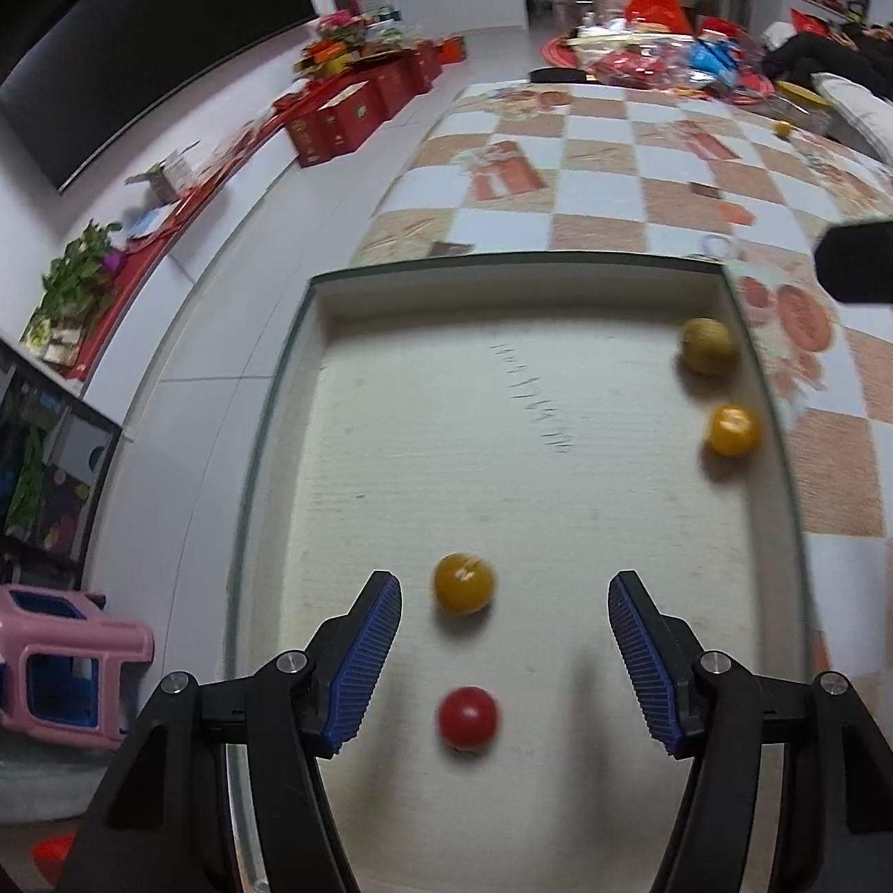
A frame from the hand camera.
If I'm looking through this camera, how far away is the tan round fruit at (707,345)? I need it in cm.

16.6

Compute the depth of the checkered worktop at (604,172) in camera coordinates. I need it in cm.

26.3

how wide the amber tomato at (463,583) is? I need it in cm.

2.3

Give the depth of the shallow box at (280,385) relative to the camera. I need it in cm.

16.6

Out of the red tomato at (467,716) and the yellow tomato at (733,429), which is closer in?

red tomato

